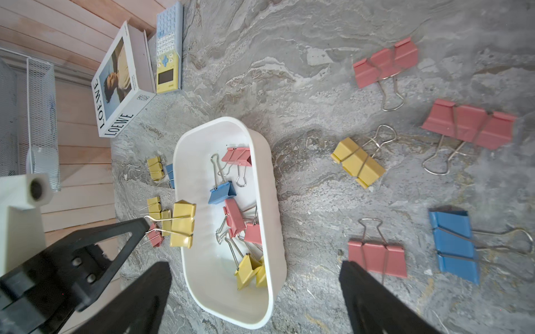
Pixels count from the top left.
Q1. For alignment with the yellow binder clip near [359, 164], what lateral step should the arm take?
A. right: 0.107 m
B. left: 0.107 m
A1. A

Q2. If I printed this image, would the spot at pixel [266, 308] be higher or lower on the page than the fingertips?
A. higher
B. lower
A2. B

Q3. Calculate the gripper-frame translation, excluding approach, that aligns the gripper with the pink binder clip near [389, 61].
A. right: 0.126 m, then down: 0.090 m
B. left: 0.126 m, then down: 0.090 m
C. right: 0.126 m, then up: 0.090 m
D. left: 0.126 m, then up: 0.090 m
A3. C

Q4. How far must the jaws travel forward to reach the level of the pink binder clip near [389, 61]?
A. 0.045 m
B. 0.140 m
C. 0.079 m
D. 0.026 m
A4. B

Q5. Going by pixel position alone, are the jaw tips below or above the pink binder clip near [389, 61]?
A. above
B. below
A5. B

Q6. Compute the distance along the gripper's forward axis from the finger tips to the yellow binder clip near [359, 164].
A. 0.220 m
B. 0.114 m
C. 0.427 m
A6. B

